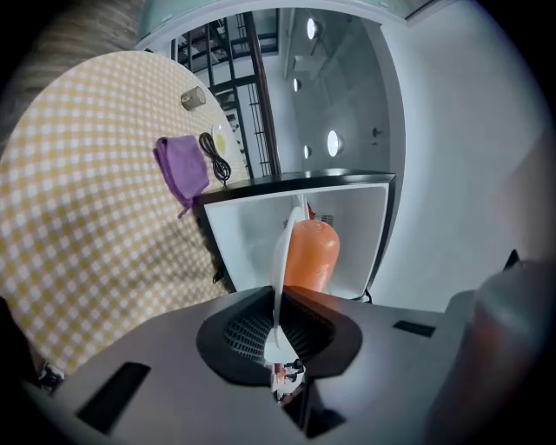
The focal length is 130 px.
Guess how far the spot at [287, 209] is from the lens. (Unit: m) about 0.458m
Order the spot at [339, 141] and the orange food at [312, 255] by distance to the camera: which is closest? the orange food at [312, 255]
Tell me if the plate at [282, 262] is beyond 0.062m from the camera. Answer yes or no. yes
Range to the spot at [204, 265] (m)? about 0.286m
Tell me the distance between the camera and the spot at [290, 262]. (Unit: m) about 0.107m
